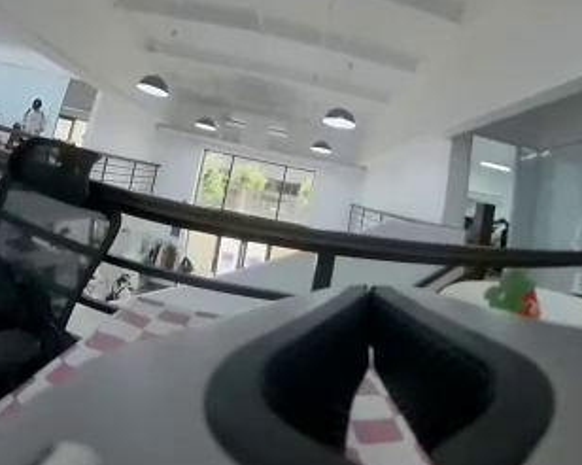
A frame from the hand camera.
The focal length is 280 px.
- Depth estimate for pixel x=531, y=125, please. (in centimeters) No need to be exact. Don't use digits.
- two hundred fifty-three centimetres
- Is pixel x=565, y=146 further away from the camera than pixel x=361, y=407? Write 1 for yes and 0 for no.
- 1
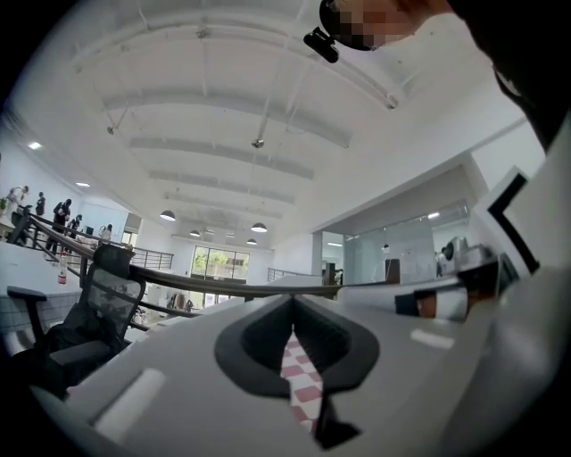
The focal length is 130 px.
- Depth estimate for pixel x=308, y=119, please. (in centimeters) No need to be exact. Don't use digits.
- two hundred seven centimetres
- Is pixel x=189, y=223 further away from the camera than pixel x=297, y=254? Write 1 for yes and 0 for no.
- 1
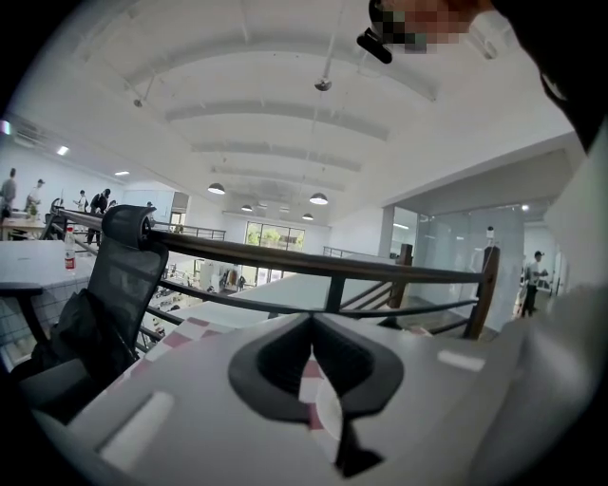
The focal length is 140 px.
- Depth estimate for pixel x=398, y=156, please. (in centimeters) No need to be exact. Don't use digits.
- two hundred twenty-nine centimetres
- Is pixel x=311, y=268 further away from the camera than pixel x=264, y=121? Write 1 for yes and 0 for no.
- 0
